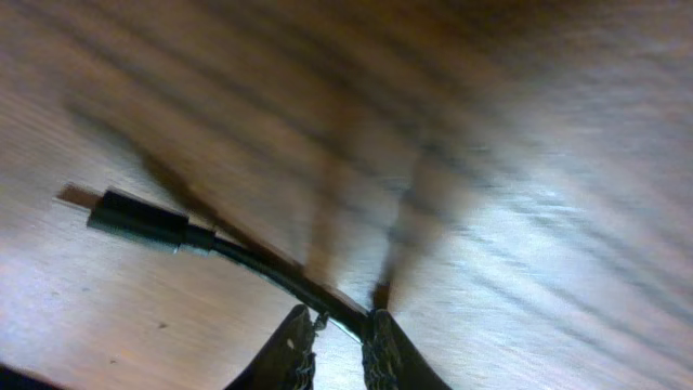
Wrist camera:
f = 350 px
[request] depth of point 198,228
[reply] About 0.089 metres.
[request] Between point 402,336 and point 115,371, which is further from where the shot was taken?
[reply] Point 115,371.
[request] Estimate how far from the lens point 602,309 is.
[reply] About 0.075 metres.
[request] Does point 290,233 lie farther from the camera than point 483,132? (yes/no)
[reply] Yes.
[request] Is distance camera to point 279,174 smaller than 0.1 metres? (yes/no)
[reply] Yes.
